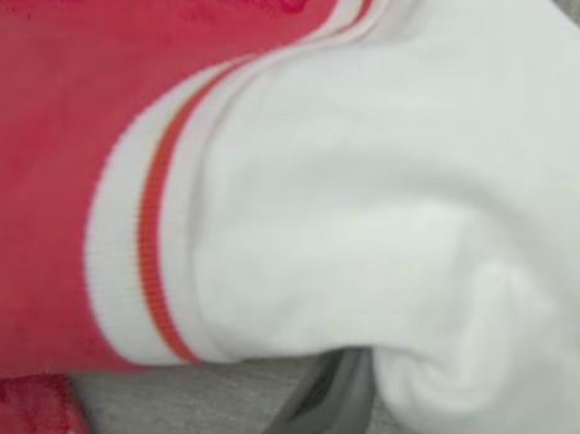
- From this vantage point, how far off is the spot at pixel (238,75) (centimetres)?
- 11.2 centimetres
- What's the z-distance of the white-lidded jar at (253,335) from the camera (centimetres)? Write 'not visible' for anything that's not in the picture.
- not visible
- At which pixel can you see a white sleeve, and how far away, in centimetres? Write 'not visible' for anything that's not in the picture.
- (455,184), 9.6 centimetres
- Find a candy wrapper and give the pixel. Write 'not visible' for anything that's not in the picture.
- not visible
